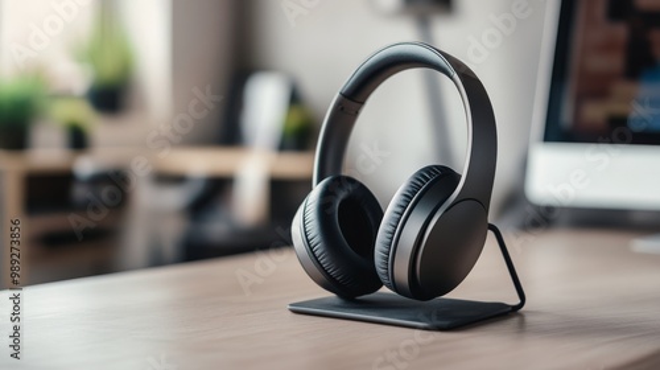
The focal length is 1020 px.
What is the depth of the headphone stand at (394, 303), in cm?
84.3
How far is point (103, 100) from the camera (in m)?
4.055
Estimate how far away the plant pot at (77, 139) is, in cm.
370.9
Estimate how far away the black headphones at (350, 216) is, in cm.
80.4
